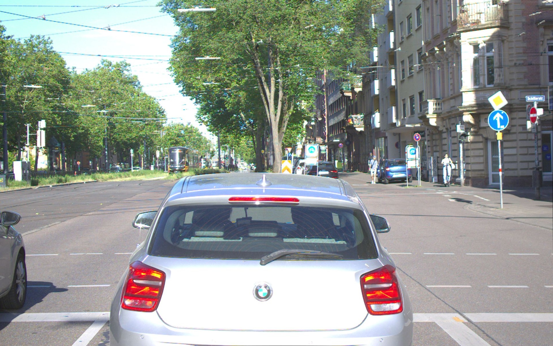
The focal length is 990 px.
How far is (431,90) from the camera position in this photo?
209ft

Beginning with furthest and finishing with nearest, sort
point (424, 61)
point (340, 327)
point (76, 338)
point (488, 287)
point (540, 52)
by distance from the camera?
point (424, 61)
point (540, 52)
point (488, 287)
point (76, 338)
point (340, 327)

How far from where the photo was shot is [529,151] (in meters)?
47.6

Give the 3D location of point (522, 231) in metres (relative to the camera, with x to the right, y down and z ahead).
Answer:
(5.25, 1.31, 20.87)

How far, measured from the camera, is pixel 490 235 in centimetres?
1999

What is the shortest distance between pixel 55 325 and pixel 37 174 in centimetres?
5881

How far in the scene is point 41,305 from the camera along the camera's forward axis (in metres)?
10.3

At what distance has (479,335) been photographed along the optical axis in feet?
28.3

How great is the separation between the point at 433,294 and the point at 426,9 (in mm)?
55787

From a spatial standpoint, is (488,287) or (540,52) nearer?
(488,287)

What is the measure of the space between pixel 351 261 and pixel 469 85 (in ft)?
158

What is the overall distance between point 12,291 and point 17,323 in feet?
1.02

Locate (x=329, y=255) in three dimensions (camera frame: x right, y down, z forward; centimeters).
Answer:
(31, 48, 553)

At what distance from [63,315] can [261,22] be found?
54744 millimetres

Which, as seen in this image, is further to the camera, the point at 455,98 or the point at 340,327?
the point at 455,98

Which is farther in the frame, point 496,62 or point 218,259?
point 496,62

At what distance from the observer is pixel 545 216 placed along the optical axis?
2497 centimetres

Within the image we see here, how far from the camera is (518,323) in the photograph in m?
9.27

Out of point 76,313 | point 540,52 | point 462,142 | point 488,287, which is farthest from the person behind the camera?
point 462,142

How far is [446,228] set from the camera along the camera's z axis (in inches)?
860

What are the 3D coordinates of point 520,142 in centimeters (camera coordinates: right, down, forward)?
(1189, -130, 4779)

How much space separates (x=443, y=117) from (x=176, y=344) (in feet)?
173

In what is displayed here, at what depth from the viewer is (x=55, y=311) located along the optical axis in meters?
9.83
